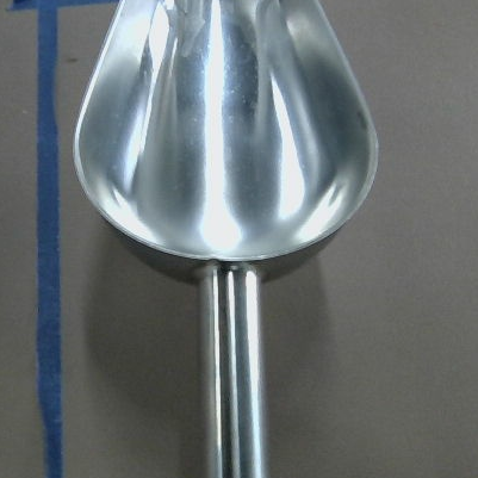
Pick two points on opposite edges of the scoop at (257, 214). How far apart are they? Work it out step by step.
Actual size ≈ 8.8 cm
Edge pixels: (146, 258), (375, 169)
Size in pixels = √((375 - 146)² + (258 - 169)²) = 246 px
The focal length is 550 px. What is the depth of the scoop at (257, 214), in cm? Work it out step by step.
Distance from the camera = focal length × actual size / size in pixels = 550 × 8.8 / 246 = 19.7 cm
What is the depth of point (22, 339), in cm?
22.5
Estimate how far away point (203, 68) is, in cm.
22.6
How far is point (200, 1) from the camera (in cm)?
23.5
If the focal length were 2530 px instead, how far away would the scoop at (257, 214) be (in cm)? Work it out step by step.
Distance from the camera = focal length × actual size / size in pixels = 2530 × 8.8 / 246 = 90.5 cm
